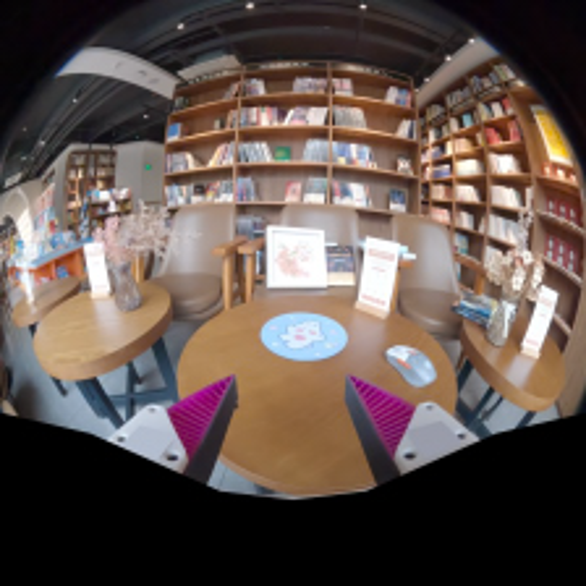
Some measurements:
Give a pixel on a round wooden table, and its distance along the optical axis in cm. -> (249, 393), 35.4 centimeters
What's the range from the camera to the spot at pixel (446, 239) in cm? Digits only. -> 116.1
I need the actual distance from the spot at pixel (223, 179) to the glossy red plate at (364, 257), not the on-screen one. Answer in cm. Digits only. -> no glossy red plate in this image
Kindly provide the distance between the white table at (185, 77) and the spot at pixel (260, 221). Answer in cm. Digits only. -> can't see any white table
